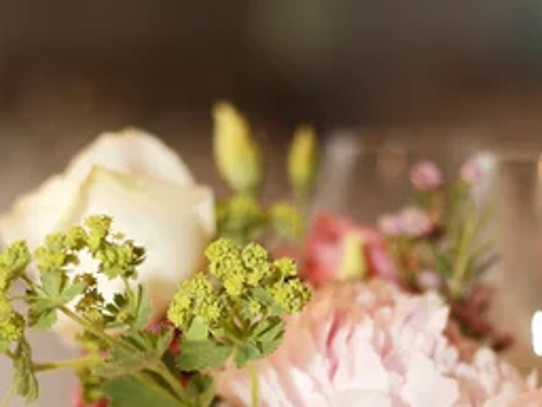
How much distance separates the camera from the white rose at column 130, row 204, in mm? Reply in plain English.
The distance from the camera to the white rose at column 130, row 204 is 779 millimeters.

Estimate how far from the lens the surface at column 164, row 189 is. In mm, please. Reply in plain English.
The surface at column 164, row 189 lies at roughly 788 millimeters from the camera.

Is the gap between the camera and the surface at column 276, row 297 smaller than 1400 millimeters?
Yes

